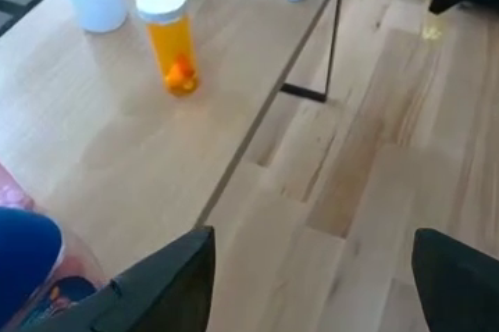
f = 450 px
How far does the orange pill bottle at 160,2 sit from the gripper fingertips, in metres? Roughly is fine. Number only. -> 0.18
